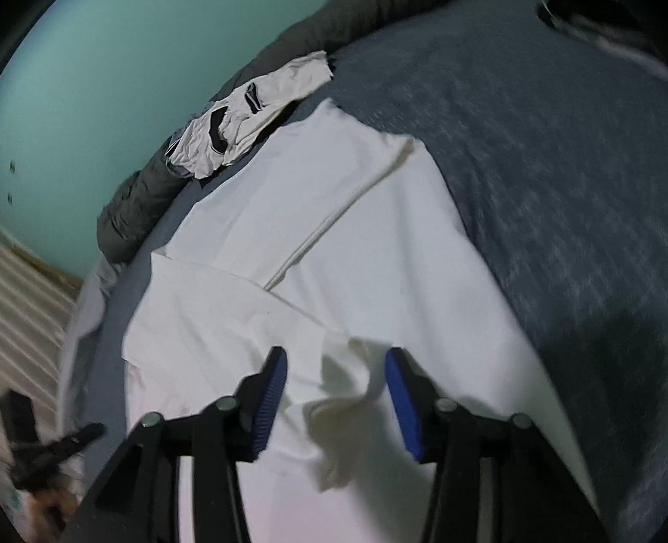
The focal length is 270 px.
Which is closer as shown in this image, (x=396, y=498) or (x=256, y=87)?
(x=396, y=498)

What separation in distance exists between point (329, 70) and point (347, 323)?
586 millimetres

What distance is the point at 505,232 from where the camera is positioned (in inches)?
4.48

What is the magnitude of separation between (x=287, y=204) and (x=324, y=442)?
0.622 ft

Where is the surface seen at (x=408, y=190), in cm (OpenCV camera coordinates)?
(4.8, -5.2, 16.1)

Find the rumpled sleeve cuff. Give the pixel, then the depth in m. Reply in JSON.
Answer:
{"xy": [349, 366], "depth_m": 0.121}

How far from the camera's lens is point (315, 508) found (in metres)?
0.090

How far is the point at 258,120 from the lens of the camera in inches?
19.29

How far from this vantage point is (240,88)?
1.861ft

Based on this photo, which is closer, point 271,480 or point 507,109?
point 271,480

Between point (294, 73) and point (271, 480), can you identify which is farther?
point (294, 73)

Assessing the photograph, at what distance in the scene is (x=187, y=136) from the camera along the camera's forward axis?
62.3 cm

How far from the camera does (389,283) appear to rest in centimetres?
13.1

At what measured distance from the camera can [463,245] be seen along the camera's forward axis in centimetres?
11.7

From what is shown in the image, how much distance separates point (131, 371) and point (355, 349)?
406 mm

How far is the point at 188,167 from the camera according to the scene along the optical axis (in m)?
0.661

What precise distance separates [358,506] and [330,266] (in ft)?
0.443

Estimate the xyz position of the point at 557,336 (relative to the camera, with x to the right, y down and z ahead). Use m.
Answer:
(0.089, 0.024, 0.075)
